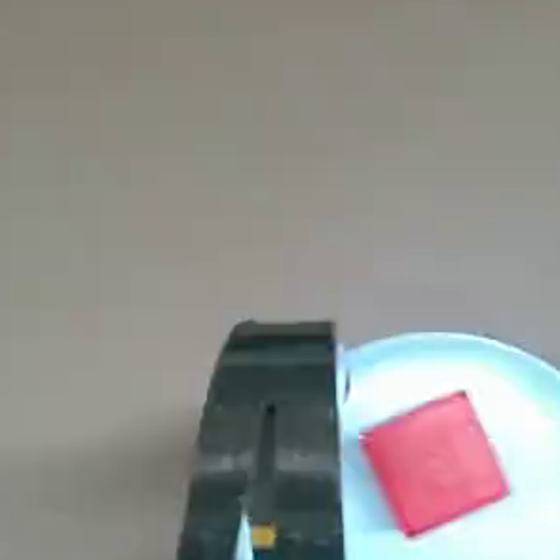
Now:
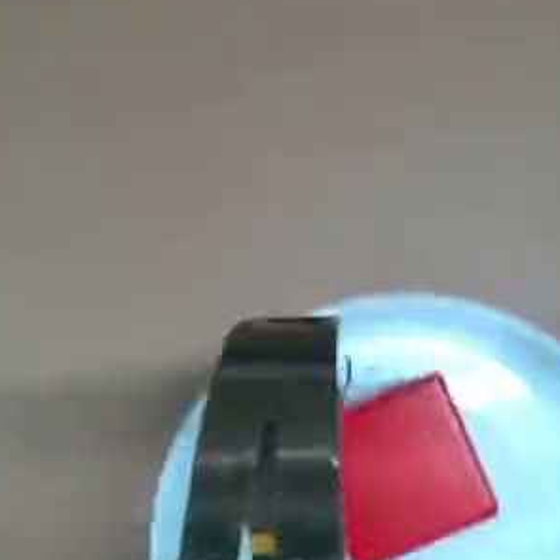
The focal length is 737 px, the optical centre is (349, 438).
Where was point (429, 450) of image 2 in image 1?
[455, 448]
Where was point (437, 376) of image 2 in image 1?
[462, 390]
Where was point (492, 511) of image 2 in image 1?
[504, 497]
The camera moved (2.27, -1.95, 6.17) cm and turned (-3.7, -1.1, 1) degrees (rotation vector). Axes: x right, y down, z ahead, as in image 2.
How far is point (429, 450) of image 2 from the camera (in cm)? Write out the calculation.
In image 1: (455, 448)
Lens distortion: small
With the camera's turn undone = (455, 448) rotated by (3.7, 1.1, -1) degrees = (469, 398)
Parallax in y = 398 - 450 = -52 px
Pixels from centre = 398 - 438 = -40 px
Depth = (focal length * move down - pixels from centre * move ahead) / parallax = (737 * (-1.95) - (-40) * 6.17) / (-52) = (-1437.15 - (-246.8)) / (-52) = -1190.35 / (-52) = 22.9 cm
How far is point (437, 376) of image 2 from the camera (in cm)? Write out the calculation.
In image 1: (462, 390)
Lens distortion: small
With the camera's turn undone = (462, 390) rotated by (3.7, 1.1, -1) degrees = (476, 340)
Parallax in x = 476 - 437 = 39 px
Pixels from centre = 476 - 349 = 127 px
Depth = (focal length * move right - pixels from centre * move ahead) / parallax = (737 * 2.27 - 127 * 6.17) / 39 = (1672.99 - 783.59) / 39 = 889.4 / 39 = 22.8 cm
